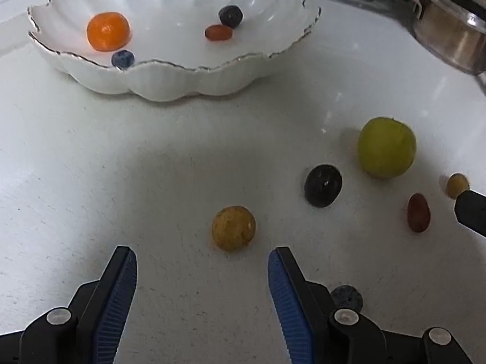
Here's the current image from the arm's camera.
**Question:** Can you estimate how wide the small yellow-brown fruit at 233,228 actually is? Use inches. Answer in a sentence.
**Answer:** Side to side, the width of the small yellow-brown fruit at 233,228 is about 1.1 in.

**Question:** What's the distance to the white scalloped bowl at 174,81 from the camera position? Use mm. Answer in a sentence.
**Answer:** In this image, the depth of the white scalloped bowl at 174,81 is roughly 221 mm.

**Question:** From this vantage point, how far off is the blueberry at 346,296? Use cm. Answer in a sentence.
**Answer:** The camera is separated from the blueberry at 346,296 by 17.1 cm.

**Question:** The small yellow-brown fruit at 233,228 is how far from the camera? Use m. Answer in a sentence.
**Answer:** The depth of the small yellow-brown fruit at 233,228 is 0.190 m.

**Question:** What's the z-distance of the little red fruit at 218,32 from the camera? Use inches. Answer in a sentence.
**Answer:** From the lens, the little red fruit at 218,32 is about 12.9 in away.

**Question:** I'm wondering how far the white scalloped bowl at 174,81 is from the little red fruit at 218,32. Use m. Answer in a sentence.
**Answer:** Measured in 3D, the distance from the little red fruit at 218,32 to the white scalloped bowl at 174,81 is 0.142 m.

